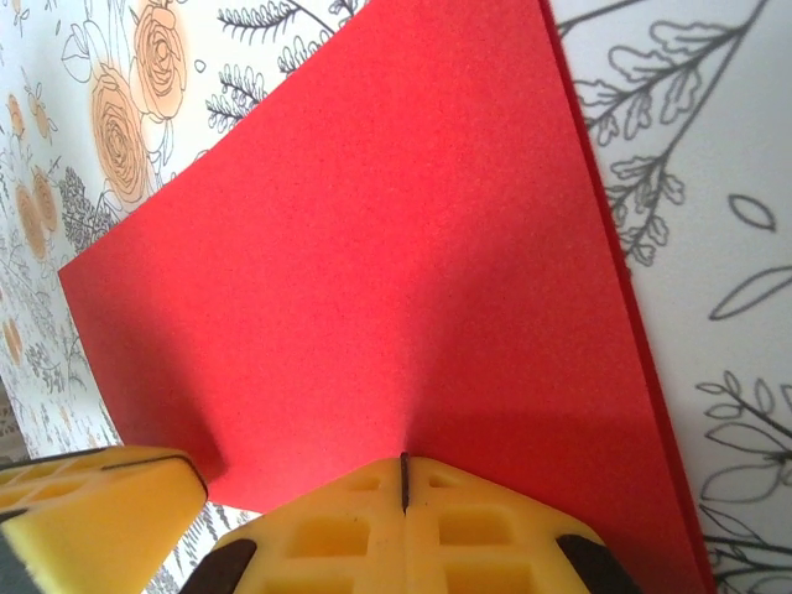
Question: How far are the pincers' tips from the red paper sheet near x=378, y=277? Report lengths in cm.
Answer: 4.0 cm

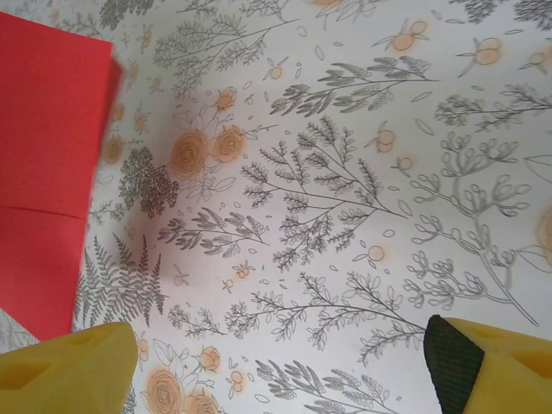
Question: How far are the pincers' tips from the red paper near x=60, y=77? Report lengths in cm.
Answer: 17.8 cm

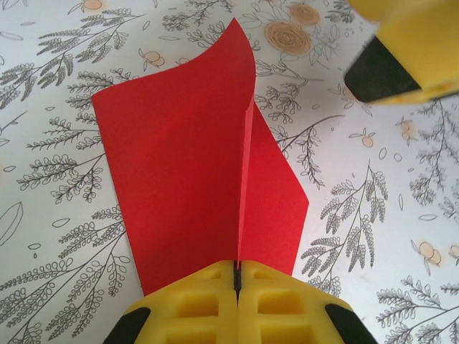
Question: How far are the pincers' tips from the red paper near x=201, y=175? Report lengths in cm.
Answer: 6.3 cm

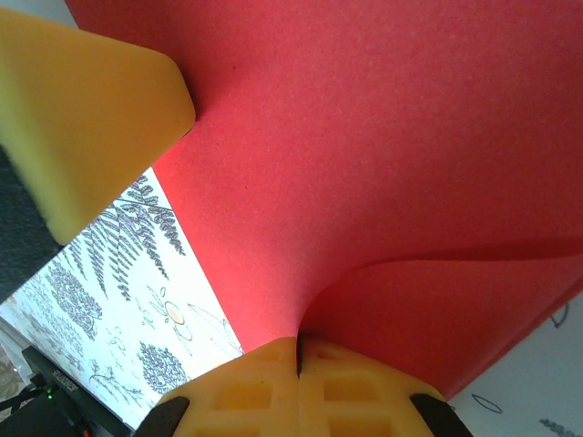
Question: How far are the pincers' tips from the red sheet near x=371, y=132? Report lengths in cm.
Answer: 6.2 cm

